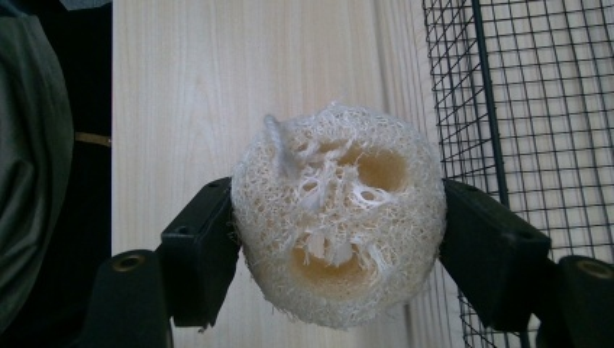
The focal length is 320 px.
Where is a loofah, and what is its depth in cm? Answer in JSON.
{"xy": [339, 197], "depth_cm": 7.8}
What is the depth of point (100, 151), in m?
0.345
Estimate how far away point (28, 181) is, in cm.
28.6
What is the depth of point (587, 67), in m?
0.228
